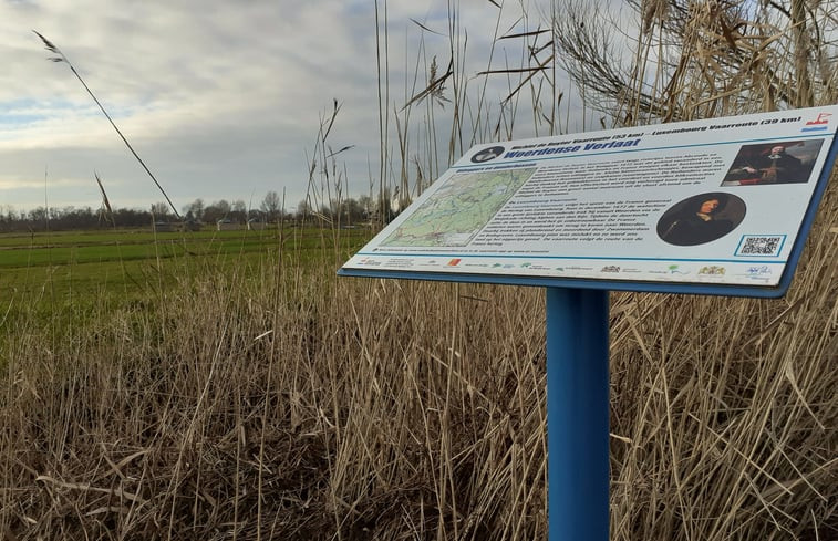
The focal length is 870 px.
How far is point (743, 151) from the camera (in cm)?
126.6
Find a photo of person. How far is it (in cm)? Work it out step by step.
Position in the image: (774, 163)
Opposite edges: (725, 175), (819, 151)
Size in the image = √((819 − 725)² + (175 − 151)²) = 97 px
Actual size ≈ 13.6 cm
Depth = focal length × actual size / size in the image = 870 × 13.6 / 97 = 122.0 cm
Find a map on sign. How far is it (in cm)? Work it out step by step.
Position in the image: (458, 208)
Opposite edges: (382, 245), (534, 168)
Size in the image = √((534 − 382)² + (245 − 168)²) = 170 px
Actual size ≈ 30.1 cm
Depth = focal length × actual size / size in the image = 870 × 30.1 / 170 = 154.0 cm
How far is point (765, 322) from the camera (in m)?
2.037
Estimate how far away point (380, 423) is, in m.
2.114
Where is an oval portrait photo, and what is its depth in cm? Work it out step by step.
Position in the image: (701, 218)
Opposite edges: (658, 232), (744, 205)
Size in the image = √((744 − 658)² + (232 − 205)²) = 90 px
Actual size ≈ 12.4 cm
Depth = focal length × actual size / size in the image = 870 × 12.4 / 90 = 119.9 cm
